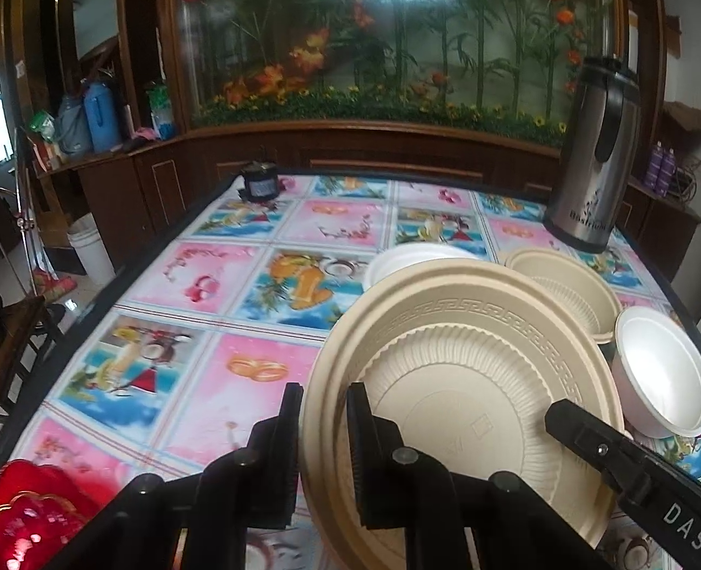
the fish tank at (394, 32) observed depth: 38in
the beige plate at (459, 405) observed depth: 6in
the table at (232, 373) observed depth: 10in
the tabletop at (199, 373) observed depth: 10in
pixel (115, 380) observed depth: 10in
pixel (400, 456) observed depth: 3in
